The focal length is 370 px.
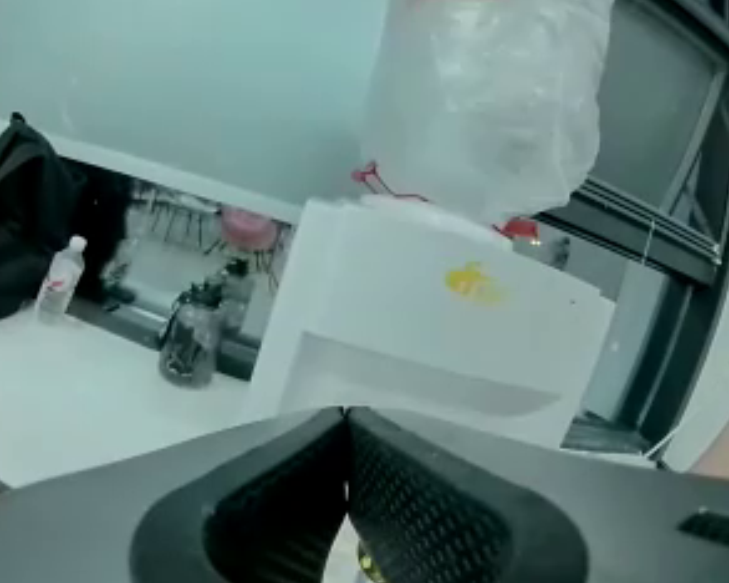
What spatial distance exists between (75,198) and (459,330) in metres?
0.951

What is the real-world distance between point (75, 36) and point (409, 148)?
1078mm

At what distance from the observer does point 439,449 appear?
0.299 feet

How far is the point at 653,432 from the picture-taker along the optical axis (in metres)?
1.263

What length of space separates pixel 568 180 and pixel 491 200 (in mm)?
76

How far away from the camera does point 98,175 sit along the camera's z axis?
2.764 ft

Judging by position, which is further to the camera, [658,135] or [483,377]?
[658,135]

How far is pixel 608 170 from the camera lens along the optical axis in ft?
3.608

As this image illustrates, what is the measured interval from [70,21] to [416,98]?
1.112 metres

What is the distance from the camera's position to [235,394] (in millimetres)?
826

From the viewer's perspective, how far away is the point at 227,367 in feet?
2.964

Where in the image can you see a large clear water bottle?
(503,43)

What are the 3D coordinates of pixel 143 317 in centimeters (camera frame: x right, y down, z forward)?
(-57.6, 8.3, 90.1)

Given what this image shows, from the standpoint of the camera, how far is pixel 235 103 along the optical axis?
2.761 ft

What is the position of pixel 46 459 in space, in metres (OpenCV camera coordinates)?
(-0.482, 0.281, 0.461)

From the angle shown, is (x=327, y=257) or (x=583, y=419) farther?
(x=583, y=419)

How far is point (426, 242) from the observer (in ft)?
0.934

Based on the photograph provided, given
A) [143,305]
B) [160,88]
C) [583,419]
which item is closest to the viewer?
[160,88]
